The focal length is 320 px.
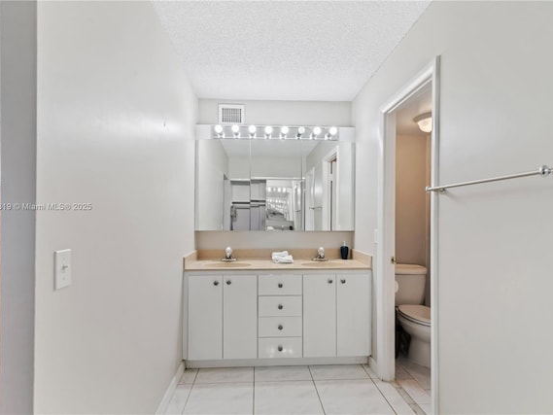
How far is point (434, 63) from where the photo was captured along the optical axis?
5.25ft

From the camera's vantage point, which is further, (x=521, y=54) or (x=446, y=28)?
(x=446, y=28)

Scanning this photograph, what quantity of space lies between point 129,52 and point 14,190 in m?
0.91

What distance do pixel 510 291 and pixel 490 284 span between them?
0.11 m

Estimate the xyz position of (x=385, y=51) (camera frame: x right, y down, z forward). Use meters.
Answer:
(0.74, -1.07, 2.18)

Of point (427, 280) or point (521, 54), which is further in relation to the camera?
point (427, 280)

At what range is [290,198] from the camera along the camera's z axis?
122 inches

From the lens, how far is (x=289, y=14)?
5.83 ft

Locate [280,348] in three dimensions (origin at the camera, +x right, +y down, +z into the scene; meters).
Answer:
(0.03, 1.12, 2.55)

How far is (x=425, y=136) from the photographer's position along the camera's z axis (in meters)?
3.49

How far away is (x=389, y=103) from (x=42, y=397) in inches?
90.4

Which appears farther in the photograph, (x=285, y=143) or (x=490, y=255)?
(x=285, y=143)

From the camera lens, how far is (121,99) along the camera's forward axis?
53.3 inches

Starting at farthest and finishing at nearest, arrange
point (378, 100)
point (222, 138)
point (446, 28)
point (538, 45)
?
point (222, 138), point (378, 100), point (446, 28), point (538, 45)

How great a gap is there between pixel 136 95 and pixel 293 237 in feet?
6.54

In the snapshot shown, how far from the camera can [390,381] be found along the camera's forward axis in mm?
2357

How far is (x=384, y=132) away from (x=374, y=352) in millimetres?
1694

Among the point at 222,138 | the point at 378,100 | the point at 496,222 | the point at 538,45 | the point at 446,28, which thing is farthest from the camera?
the point at 222,138

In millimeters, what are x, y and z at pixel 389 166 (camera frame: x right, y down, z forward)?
(817, -296, 2320)

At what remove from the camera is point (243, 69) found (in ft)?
8.03

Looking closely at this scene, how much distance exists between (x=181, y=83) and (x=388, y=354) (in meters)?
2.52

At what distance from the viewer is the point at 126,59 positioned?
1408 mm

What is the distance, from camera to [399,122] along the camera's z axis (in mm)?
3127
